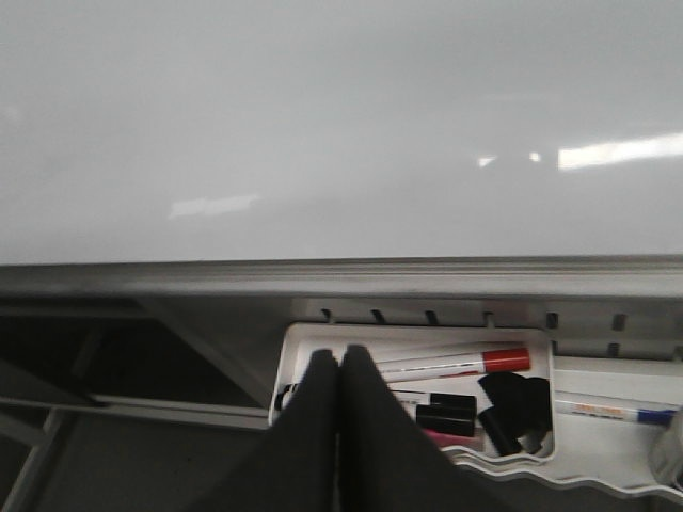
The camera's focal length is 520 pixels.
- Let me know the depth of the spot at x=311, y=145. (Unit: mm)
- About 250 mm
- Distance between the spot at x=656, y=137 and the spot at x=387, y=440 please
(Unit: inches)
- About 7 in
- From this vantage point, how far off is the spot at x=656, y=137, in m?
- About 0.20 m
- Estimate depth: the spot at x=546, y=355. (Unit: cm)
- About 35 cm
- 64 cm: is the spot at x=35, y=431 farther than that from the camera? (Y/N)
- Y
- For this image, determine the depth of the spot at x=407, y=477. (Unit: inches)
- About 3 in
